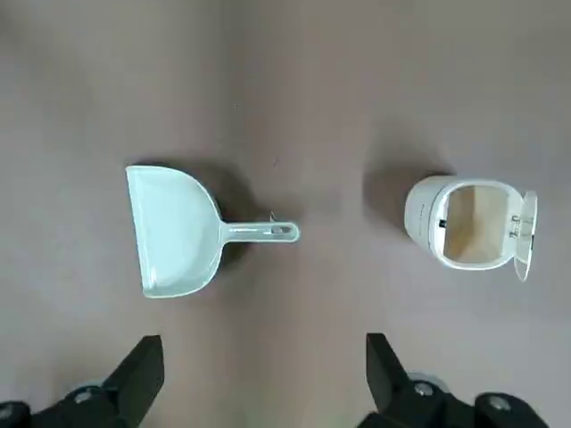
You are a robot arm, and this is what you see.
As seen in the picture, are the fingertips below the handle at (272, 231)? Yes.
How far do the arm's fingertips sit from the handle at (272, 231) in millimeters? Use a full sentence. The handle at (272, 231) is located 403 millimetres from the end effector's fingertips.
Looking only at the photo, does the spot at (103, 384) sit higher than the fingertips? No.
